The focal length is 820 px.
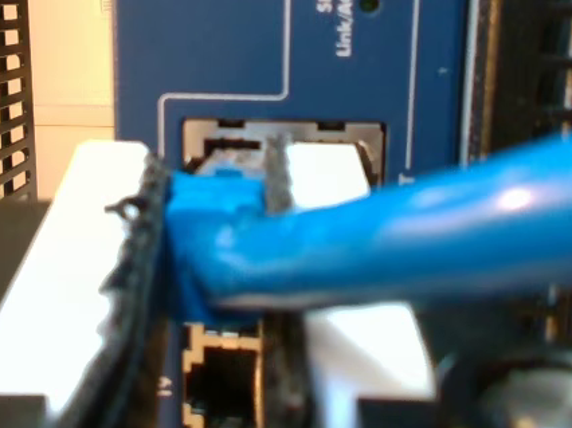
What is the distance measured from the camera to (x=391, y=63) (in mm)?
100

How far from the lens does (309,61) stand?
0.100 metres

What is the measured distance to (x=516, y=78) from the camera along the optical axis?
0.296 feet

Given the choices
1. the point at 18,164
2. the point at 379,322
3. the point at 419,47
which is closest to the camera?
the point at 379,322

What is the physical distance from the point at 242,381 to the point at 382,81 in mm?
45

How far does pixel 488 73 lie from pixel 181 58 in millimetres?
37

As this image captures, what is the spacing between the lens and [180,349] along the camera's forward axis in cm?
11.1

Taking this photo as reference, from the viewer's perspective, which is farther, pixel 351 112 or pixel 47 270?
pixel 351 112

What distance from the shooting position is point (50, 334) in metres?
0.069

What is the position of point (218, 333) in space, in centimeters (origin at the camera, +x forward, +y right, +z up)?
(10.9, -0.9, -1.6)

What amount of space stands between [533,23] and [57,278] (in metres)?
0.056

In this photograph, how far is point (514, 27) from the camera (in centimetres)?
8.9

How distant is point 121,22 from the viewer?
10.0cm

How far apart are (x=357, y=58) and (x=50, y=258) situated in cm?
4.4

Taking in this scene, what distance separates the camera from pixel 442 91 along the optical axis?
0.100 m

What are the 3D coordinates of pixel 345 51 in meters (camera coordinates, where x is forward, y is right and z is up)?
(0.100, 0.007, 0.020)

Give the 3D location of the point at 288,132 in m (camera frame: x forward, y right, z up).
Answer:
(0.103, 0.000, 0.010)

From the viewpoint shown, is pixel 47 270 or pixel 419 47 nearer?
pixel 47 270

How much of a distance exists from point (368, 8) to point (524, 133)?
0.024m

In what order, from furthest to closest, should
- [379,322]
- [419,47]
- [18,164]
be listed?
[18,164] → [419,47] → [379,322]

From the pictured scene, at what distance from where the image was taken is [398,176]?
104 millimetres

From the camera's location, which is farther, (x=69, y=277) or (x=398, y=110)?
(x=398, y=110)
